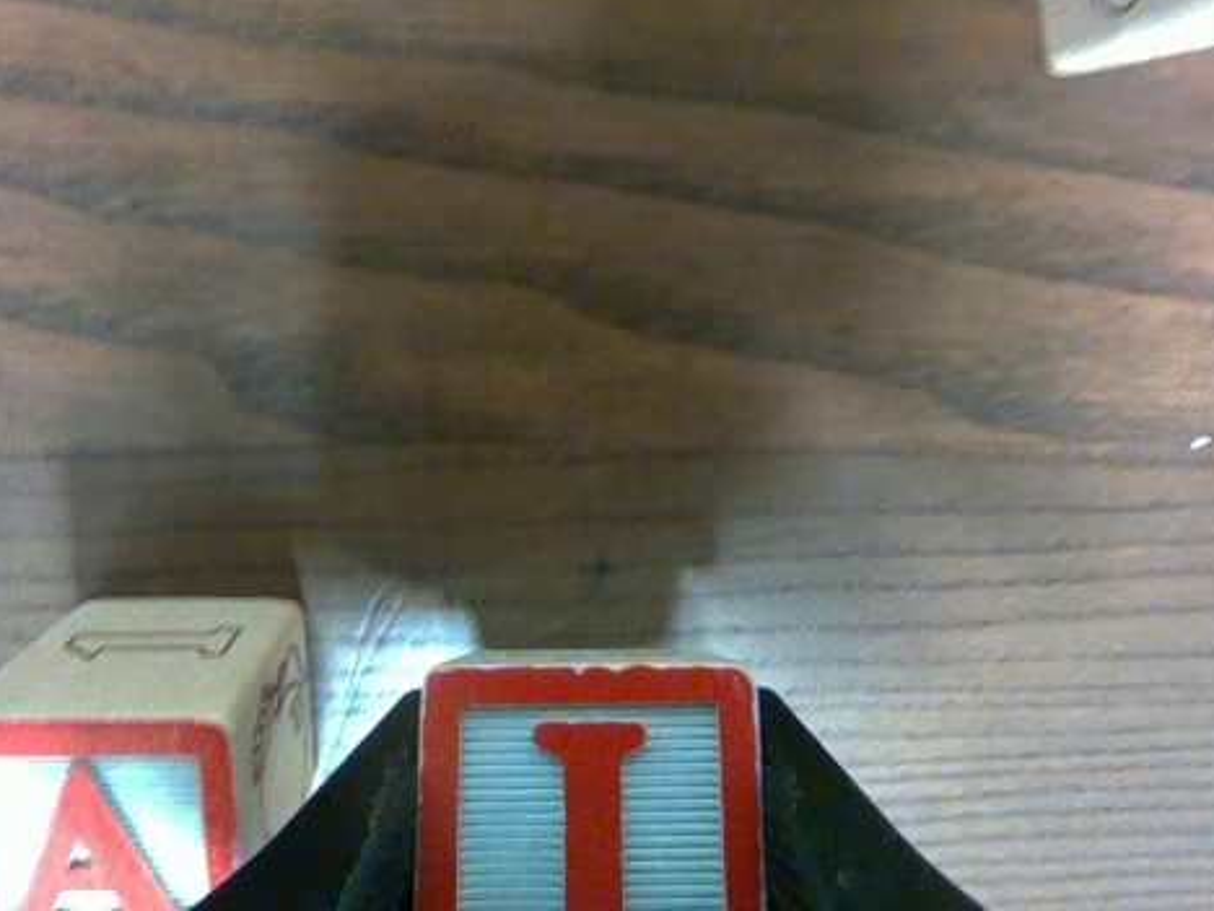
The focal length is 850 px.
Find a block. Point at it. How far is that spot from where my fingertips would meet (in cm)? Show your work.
Where the fingertips would meet: pixel (565, 743), depth ≈ 9.5 cm
Block: pixel (587, 746), depth ≈ 7.4 cm
Ahead = object depth - fingertip depth = 7.4 - 9.5 = -2.1 cm
Right of the fingertips ≈ 0.2 cm
Down from the fingertips ≈ -0.7 cm
Distance = √(ahead² + right² + down²) = √((-2.1)² + 0.2² + (-0.7)²) = 2.2 cm
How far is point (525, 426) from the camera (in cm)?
10.7
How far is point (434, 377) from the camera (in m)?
0.105
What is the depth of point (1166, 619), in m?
0.120
